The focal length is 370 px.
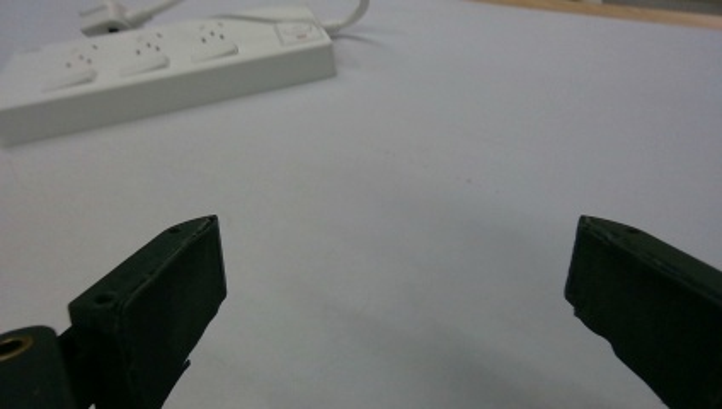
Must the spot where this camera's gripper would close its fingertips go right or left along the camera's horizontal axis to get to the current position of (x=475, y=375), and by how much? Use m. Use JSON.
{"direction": "right", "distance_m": 0.030}

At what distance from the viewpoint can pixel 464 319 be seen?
0.448 ft

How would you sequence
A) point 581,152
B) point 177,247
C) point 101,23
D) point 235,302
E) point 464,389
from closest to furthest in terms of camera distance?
point 177,247
point 464,389
point 235,302
point 581,152
point 101,23

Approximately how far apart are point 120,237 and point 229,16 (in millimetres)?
196

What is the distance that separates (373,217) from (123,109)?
17.8 centimetres

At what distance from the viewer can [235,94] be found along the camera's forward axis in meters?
0.247

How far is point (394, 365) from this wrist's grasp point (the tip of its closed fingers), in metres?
0.049

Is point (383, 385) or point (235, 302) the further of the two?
point (235, 302)

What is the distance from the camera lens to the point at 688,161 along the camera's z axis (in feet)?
0.616

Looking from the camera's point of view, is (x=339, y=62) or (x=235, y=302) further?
(x=339, y=62)

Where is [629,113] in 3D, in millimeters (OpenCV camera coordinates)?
(160, -55, 217)

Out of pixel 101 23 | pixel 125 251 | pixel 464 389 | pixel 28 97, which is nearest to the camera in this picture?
pixel 464 389

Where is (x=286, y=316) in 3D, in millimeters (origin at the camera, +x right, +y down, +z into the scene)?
(-28, 42, 141)

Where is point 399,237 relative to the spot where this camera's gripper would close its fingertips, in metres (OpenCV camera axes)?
(0.009, 0.006, 0.052)

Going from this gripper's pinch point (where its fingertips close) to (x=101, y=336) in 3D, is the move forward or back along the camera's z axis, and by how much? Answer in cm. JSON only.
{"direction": "back", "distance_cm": 5.5}

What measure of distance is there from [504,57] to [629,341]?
9.59 inches

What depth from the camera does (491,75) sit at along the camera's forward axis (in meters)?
0.254

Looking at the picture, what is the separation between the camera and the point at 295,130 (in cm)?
22.1

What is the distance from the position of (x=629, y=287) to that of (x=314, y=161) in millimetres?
156

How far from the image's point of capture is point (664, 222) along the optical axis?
0.162m

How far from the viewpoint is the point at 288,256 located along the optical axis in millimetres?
160

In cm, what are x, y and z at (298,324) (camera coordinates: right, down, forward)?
(-2.3, 4.5, 13.8)

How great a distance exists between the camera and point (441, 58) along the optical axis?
27.3 centimetres

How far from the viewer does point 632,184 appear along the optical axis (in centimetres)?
17.8

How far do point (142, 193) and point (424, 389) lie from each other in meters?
0.166

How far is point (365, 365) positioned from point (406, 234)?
6.0cm

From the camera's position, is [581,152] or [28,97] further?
[28,97]
